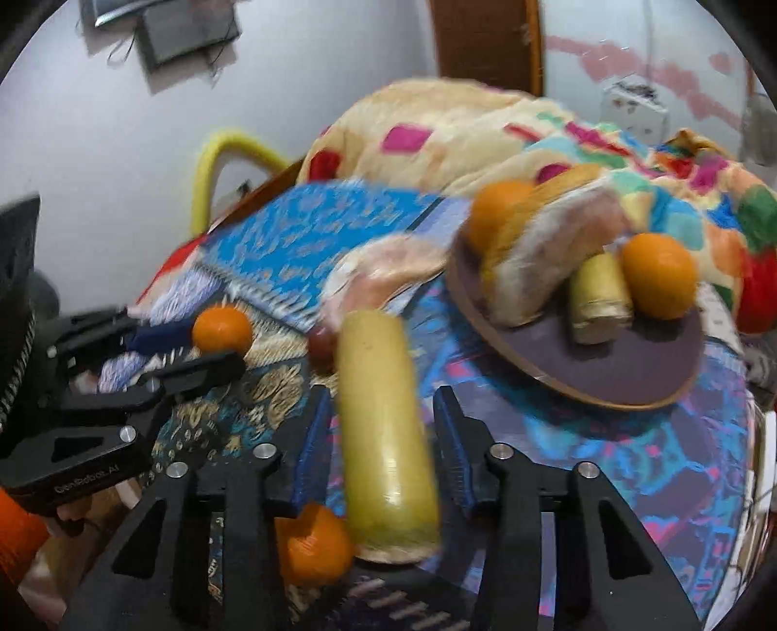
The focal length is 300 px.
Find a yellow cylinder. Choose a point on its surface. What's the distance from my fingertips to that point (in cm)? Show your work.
Where the fingertips would meet: pixel (382, 404), depth ≈ 12.9 cm
Yellow cylinder: pixel (392, 509), depth ≈ 8.1 cm
Ahead = object depth - fingertip depth = 8.1 - 12.9 = -4.8 cm
Right of the fingertips ≈ 0.3 cm
Down from the fingertips ≈ 2.2 cm
Total distance = √(ahead² + right² + down²) = √((-4.8)² + 0.3² + 2.2²) = 5.3 cm
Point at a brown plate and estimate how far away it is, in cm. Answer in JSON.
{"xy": [532, 347], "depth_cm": 14.1}
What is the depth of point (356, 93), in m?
1.464
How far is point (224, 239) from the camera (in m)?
0.301
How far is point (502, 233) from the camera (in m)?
0.129
